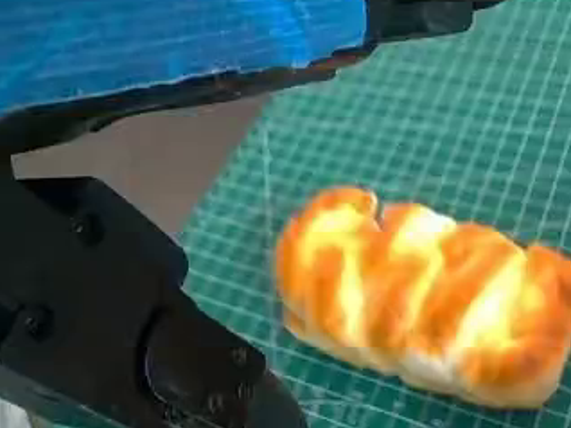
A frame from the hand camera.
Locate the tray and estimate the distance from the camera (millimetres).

not in this picture

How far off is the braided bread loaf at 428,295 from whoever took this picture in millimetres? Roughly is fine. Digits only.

231

